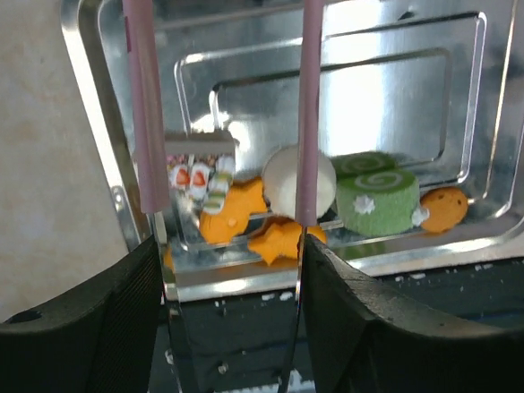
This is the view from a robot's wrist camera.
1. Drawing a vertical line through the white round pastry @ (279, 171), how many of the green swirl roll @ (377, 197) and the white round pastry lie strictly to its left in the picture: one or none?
none
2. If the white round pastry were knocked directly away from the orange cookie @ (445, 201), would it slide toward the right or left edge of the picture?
left
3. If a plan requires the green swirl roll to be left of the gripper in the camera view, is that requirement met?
no
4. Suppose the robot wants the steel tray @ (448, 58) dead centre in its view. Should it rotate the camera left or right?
right
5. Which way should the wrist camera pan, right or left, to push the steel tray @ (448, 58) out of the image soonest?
left
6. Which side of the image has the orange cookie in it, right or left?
right
